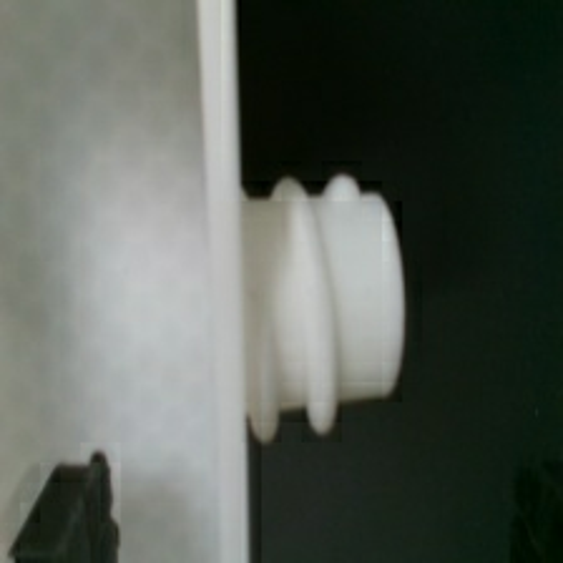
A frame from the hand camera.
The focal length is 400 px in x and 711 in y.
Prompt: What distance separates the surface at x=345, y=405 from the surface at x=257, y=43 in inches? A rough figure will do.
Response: Roughly 2 in

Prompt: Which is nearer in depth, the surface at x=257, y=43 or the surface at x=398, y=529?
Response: The surface at x=257, y=43

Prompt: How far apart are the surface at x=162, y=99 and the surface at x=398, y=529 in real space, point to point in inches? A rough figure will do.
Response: Roughly 4 in

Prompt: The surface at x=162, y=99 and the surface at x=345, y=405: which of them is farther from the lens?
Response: The surface at x=345, y=405

